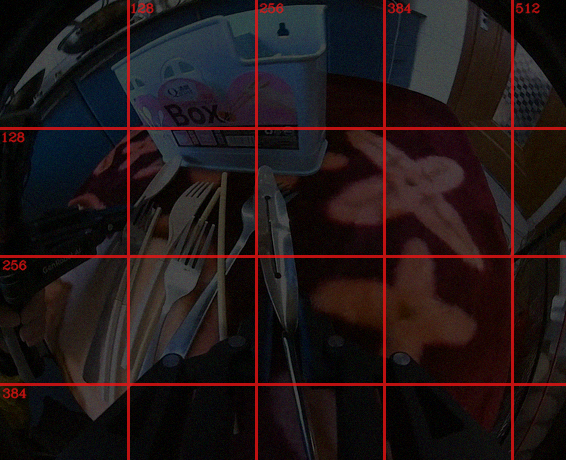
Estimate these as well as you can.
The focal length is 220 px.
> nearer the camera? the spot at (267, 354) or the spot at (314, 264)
spot at (267, 354)
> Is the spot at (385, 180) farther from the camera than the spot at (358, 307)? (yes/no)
yes
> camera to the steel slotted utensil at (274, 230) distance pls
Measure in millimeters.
126
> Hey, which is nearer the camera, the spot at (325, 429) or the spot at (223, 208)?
spot at (325, 429)
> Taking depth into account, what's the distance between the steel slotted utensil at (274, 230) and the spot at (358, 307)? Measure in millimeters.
67
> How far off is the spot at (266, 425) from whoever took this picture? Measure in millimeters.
92
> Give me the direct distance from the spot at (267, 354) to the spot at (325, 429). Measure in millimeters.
69
